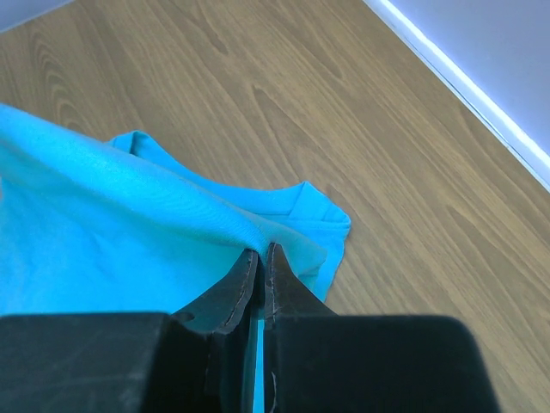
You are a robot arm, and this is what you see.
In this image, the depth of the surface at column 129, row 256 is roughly 9.7 in.
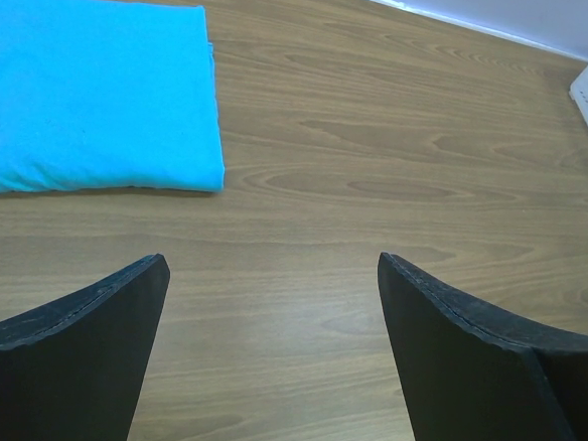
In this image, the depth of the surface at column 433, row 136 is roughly 20.3 in.
